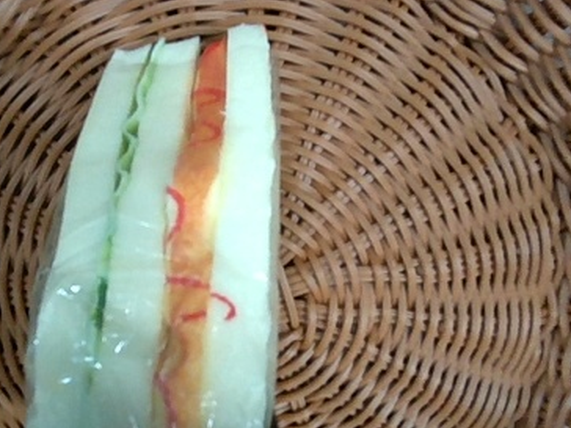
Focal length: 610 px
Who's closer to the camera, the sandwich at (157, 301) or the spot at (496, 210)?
The sandwich at (157, 301).
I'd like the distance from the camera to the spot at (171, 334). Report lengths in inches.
4.7 inches.
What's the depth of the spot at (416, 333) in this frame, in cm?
20.5 centimeters.
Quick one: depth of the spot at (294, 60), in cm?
19.4 centimeters.
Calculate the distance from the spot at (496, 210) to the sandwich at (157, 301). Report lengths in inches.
5.0 inches.
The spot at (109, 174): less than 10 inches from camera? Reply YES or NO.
YES.
